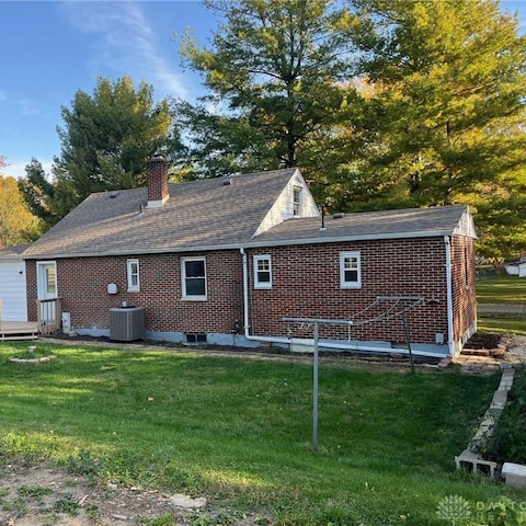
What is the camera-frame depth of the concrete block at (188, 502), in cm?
376.8
